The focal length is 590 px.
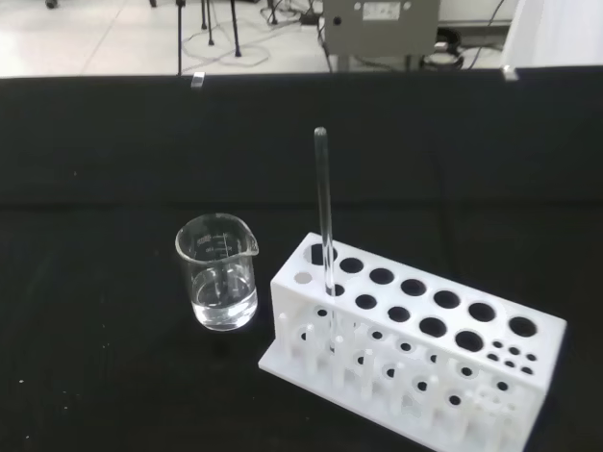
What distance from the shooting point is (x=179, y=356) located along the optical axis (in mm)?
555

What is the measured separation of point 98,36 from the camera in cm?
276.2

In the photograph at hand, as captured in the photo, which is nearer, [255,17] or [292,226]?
[292,226]

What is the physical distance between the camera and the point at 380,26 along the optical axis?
89.96 inches

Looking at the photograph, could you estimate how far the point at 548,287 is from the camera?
60.3cm

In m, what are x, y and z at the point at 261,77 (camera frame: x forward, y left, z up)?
(0.959, 0.066, 0.243)

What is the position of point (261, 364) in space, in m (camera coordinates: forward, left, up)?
(0.537, 0.037, -0.126)

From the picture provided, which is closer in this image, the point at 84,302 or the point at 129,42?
the point at 84,302

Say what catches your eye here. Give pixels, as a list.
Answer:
- thin glass rod (325,212)
- beaker (219,285)
- white test tube rack (414,352)

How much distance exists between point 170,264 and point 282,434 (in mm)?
239

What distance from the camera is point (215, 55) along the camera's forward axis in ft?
8.63

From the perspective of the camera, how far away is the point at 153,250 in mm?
664

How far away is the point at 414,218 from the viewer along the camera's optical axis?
27.10 inches

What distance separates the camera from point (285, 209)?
0.71 metres

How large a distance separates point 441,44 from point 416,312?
2363 mm

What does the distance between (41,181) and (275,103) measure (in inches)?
13.69

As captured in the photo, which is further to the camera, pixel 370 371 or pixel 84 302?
pixel 84 302

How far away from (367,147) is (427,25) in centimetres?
166.9
